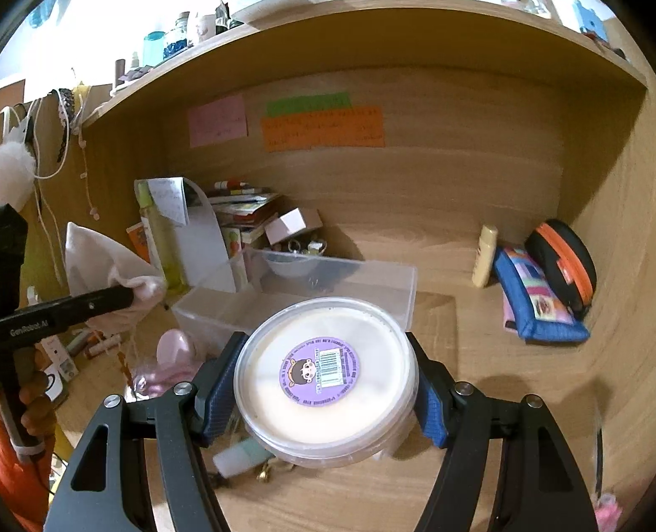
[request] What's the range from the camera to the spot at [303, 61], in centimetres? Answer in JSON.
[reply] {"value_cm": 27}
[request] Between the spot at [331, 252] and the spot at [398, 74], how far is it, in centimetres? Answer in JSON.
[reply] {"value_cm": 34}
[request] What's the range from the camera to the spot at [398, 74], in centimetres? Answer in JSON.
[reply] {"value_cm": 30}
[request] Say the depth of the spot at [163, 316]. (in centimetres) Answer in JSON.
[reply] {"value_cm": 37}
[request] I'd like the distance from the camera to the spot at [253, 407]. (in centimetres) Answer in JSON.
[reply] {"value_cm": 8}
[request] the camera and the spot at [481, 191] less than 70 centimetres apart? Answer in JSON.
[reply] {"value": true}
